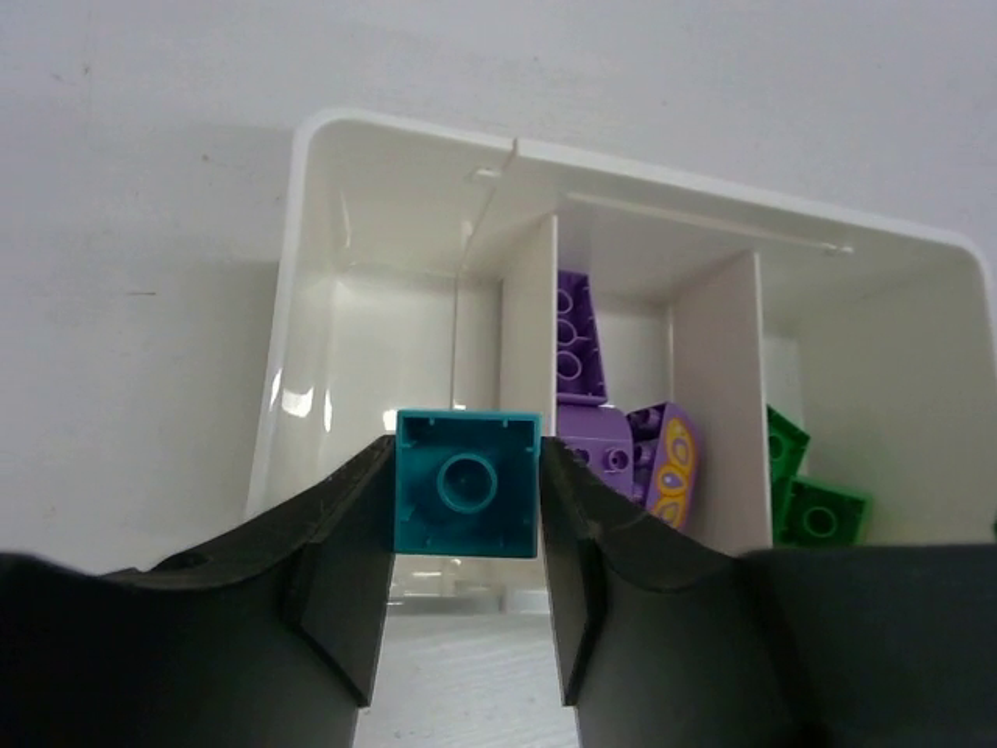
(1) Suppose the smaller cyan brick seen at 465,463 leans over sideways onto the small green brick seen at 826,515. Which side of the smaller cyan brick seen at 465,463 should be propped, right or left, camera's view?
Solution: right
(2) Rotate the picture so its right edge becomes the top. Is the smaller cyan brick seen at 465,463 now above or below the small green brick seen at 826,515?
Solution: below
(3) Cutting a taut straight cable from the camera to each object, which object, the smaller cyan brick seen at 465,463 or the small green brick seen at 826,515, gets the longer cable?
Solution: the small green brick
